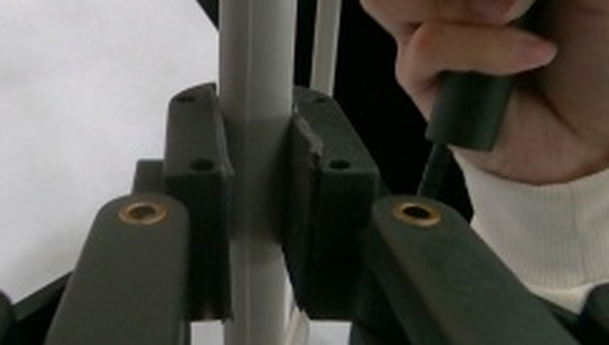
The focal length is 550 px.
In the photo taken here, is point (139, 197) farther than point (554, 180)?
No

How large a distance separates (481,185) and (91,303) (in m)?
0.21

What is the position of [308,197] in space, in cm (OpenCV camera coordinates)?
(0.0, 0.4, 9.0)

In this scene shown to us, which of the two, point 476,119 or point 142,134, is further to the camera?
point 142,134

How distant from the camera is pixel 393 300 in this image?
2.89 inches

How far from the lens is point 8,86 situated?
261mm

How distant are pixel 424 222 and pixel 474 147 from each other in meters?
0.13

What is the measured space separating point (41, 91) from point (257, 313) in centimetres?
23.3

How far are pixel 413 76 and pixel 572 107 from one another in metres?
0.06

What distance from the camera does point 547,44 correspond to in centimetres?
18.8

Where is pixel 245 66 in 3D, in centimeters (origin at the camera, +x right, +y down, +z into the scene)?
(-1.1, -1.9, 9.9)

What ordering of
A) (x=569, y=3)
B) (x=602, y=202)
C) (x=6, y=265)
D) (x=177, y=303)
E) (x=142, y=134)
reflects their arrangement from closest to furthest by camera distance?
(x=177, y=303) → (x=569, y=3) → (x=6, y=265) → (x=602, y=202) → (x=142, y=134)

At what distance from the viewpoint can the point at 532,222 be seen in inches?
9.56

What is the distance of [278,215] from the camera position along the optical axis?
10.4cm

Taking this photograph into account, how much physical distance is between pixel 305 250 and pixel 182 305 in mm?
32

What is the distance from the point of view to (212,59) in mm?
469

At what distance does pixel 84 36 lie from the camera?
1.101 ft

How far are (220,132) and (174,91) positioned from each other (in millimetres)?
310

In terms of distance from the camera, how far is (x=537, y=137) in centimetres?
21.5

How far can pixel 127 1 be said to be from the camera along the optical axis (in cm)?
40.4

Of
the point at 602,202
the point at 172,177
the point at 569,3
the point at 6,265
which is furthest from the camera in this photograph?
the point at 602,202

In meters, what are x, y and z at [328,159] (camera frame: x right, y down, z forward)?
(0.003, -0.002, 0.089)
